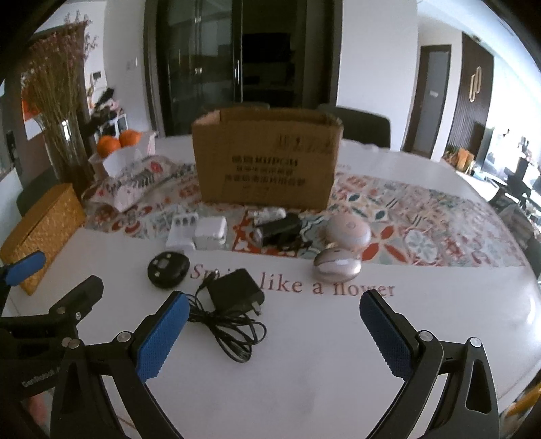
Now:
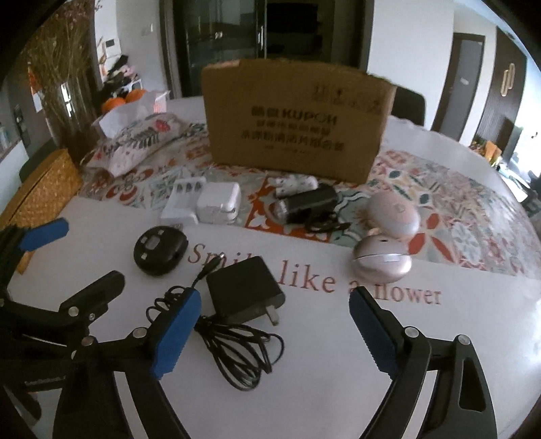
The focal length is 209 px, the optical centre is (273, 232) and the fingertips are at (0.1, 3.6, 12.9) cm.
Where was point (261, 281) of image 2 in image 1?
[246, 284]
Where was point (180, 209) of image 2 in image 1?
[180, 238]
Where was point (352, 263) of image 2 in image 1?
[314, 270]
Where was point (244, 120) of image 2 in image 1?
[226, 166]
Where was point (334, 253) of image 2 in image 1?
[301, 264]
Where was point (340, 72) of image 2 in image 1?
[298, 124]
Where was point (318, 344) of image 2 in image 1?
[292, 328]
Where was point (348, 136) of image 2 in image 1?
[307, 174]
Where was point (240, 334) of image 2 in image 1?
[234, 322]
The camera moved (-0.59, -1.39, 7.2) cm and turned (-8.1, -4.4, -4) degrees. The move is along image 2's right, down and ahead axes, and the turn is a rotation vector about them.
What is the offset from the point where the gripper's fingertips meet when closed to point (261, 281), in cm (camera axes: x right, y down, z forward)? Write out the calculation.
Match in image 1: (246, 284)
Lens distortion: small
Corrected for the turn = (246, 284) rotated by (8.1, 4.4, 4) degrees = (260, 252)
Disparity in y = 252 − 281 = -29 px
Pixels from centre = 252 − 232 = 20 px
Depth = (focal length × move down − pixels from centre × move ahead) / disparity = (209 × (-1.39) − 20 × 7.2) / (-29) = (-290.51 − 144) / (-29) = -434.51 / (-29) = 15.0 cm
Right of the camera = (x − centre x) × depth / focal length = (261 − 273) × 15.0 / 209 = -0.9 cm
Down from the camera = (y − centre y) × depth / focal length = (281 − 232) × 15.0 / 209 = 3.5 cm
From the fingertips = (right, down, depth) − fingertips = (-0.9, 3.5, 15.0) − (0.1, 3.6, 12.9) = (-1.0, -0.1, 2.1) cm
Is that point where the fingertips would close? no
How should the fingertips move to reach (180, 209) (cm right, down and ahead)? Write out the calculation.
Match in image 1: (180, 238)
Lens distortion: too large to triangulate
Depth ≈ 22.2 cm
Right of the camera ≈ -10.7 cm
Down from the camera ≈ -2.7 cm
From the fingertips = (right, down, depth) − fingertips = (-10.7, -2.7, 22.2) − (0.1, 3.6, 12.9) = (-10.8, -6.3, 9.3) cm
Is that point where the fingertips would close? no
